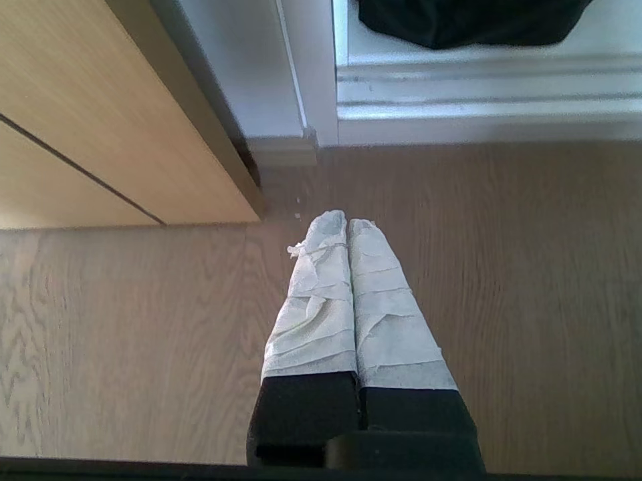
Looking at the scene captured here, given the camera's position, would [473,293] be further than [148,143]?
Yes

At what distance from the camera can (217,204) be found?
58.6 centimetres

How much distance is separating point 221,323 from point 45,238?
34.1 centimetres

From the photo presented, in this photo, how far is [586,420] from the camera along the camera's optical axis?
1.965 ft

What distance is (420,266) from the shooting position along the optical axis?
0.663 meters

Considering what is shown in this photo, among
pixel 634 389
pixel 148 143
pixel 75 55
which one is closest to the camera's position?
pixel 75 55

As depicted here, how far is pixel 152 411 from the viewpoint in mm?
635

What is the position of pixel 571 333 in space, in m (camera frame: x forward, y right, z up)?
(0.627, 0.356, -0.133)

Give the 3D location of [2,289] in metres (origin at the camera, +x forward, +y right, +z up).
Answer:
(0.694, -0.532, -0.082)

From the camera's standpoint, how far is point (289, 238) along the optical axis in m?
0.683

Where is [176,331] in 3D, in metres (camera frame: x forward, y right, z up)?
(0.661, -0.224, -0.141)

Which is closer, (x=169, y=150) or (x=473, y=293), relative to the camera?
(x=169, y=150)

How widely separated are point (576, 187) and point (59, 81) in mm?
688

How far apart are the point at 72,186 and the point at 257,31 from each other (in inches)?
11.19

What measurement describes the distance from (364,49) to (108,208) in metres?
0.447

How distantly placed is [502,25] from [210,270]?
54.0 cm

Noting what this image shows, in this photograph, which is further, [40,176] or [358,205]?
[358,205]

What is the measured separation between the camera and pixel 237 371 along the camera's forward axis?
64.2 cm

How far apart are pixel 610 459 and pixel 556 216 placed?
340 mm

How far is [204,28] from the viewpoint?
0.429m

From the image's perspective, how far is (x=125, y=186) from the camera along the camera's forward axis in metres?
0.510

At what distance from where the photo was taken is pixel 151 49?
29.4cm

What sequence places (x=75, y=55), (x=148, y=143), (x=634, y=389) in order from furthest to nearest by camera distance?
(x=634, y=389)
(x=148, y=143)
(x=75, y=55)
